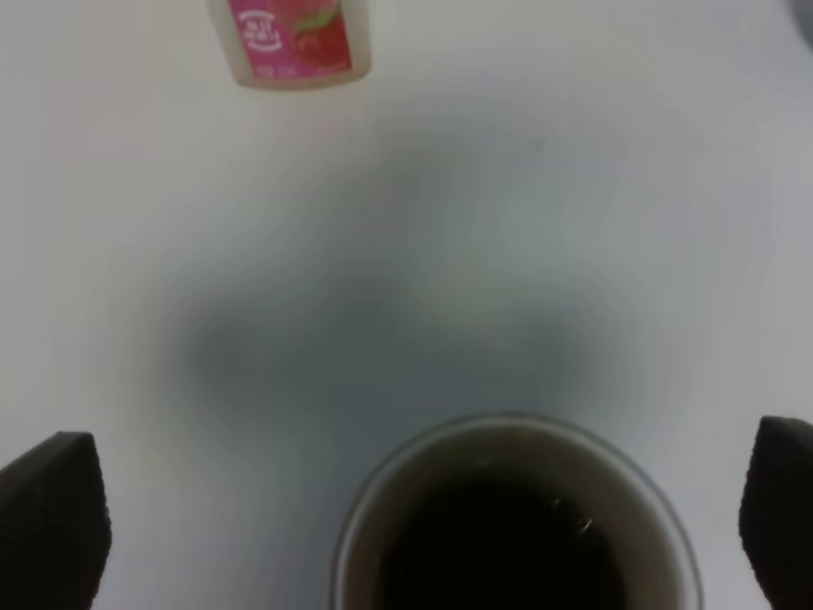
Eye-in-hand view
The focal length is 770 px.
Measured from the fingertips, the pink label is 9.1 inches away.
